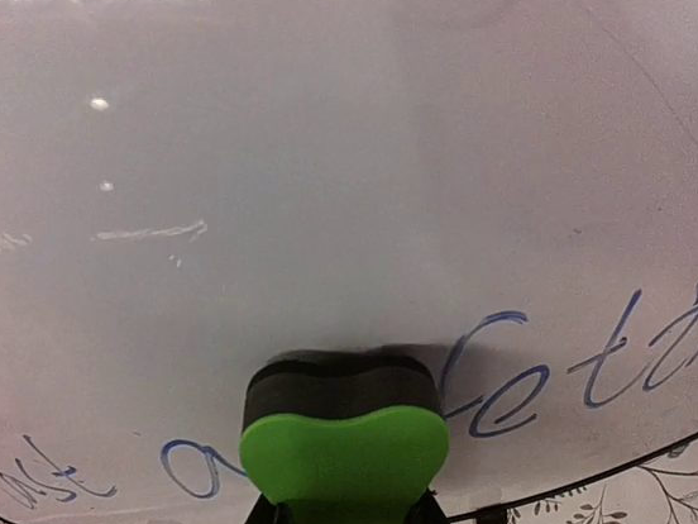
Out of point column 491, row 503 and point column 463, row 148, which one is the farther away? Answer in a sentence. Depth comparison of point column 491, row 503 and point column 463, row 148: the farther is point column 491, row 503.
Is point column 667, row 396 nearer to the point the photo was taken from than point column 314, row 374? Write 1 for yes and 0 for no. 0
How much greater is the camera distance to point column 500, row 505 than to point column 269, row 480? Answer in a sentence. The extra depth of point column 500, row 505 over point column 269, row 480 is 7.7 centimeters.
